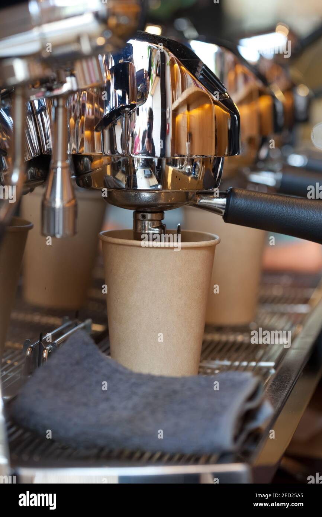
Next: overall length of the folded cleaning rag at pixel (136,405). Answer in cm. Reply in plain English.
Lengthwise, the folded cleaning rag at pixel (136,405) comes in at around 15.9cm.
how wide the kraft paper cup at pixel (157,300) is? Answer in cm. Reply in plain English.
To fit around the kraft paper cup at pixel (157,300), the fingers should spread 7.4cm.
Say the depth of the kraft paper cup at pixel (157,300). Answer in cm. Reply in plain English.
From where the picture was taken, the kraft paper cup at pixel (157,300) is about 65.3cm away.
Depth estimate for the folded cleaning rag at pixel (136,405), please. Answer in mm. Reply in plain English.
The folded cleaning rag at pixel (136,405) is at a depth of 573mm.
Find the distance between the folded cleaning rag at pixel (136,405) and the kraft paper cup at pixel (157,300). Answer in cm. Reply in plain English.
The direct distance between the folded cleaning rag at pixel (136,405) and the kraft paper cup at pixel (157,300) works out to 10.3cm.
